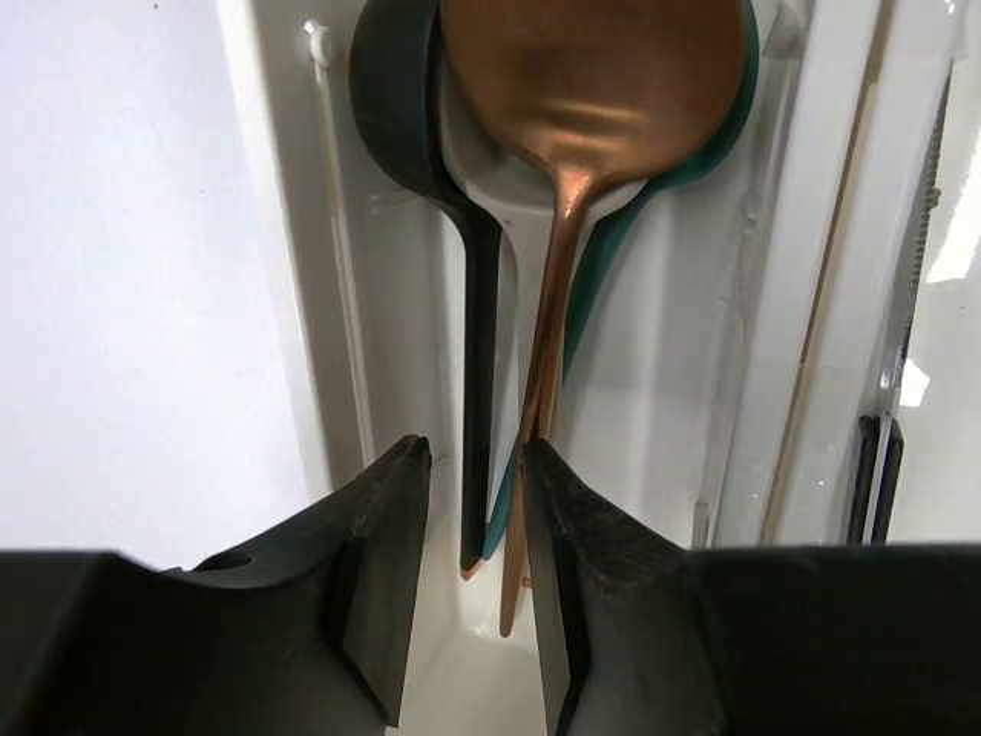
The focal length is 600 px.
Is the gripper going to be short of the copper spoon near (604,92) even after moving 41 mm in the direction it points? No
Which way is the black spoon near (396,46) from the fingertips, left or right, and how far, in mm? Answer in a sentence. In the left-right direction, the black spoon near (396,46) is displaced from the claw by 11 mm left.
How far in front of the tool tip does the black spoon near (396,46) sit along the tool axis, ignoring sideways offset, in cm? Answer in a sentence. The axial distance from the jaws to the black spoon near (396,46) is 3.0 cm.
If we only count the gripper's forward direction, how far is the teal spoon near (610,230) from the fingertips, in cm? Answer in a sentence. Ignoring sideways offset, the teal spoon near (610,230) is ahead of the fingertips along the gripper's pointing direction by 2.9 cm.
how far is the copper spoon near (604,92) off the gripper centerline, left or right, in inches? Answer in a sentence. With respect to the gripper tips, the lateral displacement of the copper spoon near (604,92) is 0.9 in right.
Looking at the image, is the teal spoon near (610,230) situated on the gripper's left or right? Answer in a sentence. In the photo, the teal spoon near (610,230) is found to the right of the gripper.
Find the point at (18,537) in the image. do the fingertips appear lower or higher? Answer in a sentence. The fingertips are higher in the image.
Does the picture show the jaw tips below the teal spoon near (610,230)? Yes.
